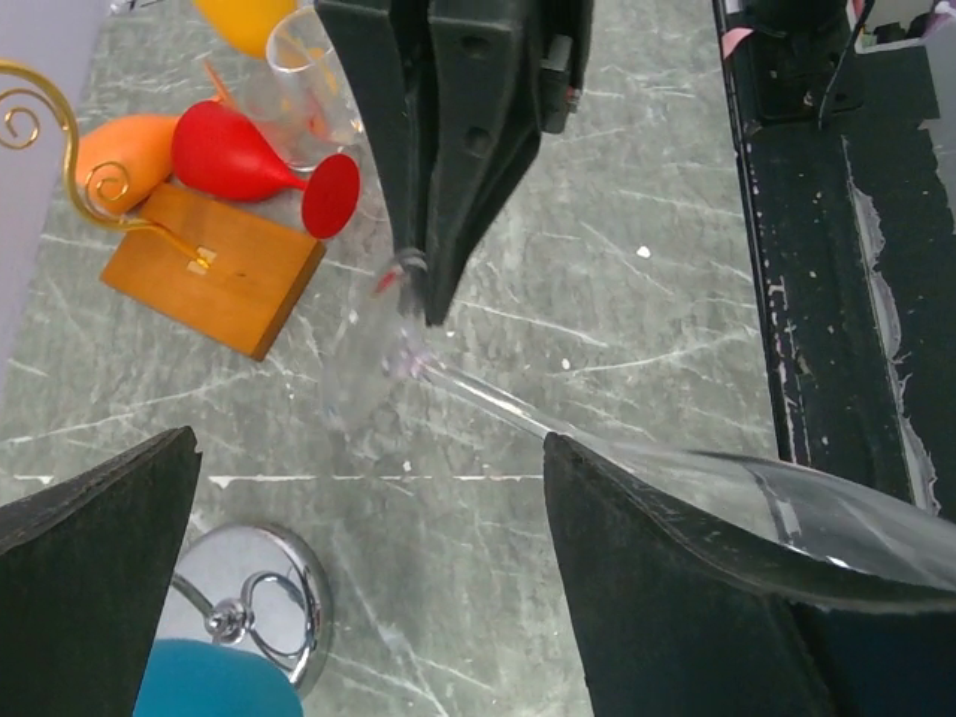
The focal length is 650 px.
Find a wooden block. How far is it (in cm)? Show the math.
Pixel: (230, 299)
Opposite edges: (183, 322), (240, 209)
Apparent size = sqrt((240 - 183)**2 + (322 - 209)**2) = 127 px
True size ~ 12.0 cm
Distance from the camera = focal length * true size / apparent size = 650 * 12.0 / 127 = 61.4 cm
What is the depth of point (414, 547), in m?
0.475
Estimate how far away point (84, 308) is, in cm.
66.5
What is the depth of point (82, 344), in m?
0.650
